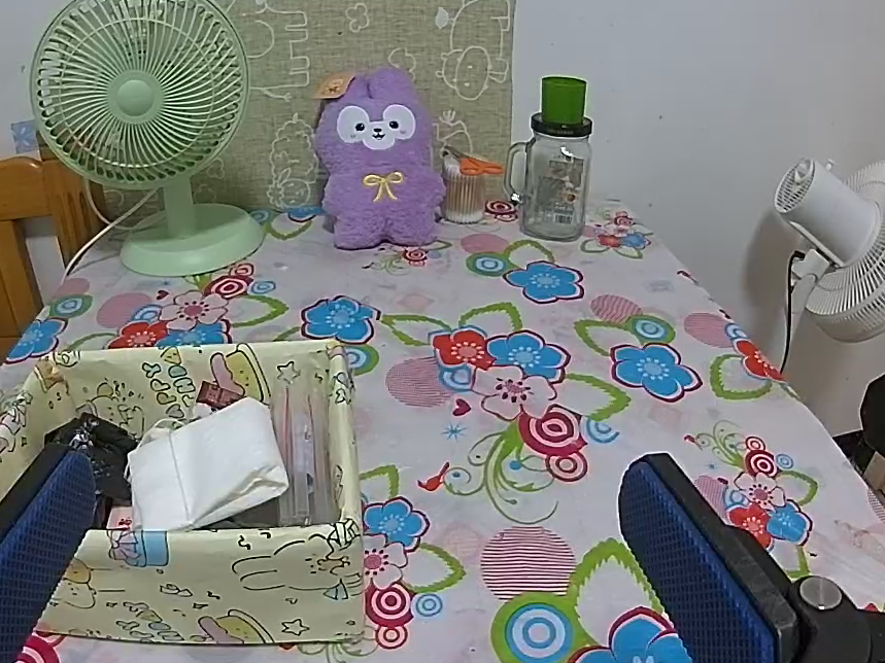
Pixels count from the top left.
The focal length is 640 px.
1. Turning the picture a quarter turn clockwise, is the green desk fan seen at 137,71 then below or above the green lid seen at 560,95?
above
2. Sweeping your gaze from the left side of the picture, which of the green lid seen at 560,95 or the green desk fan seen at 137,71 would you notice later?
the green lid
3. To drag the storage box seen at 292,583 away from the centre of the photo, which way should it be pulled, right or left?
left
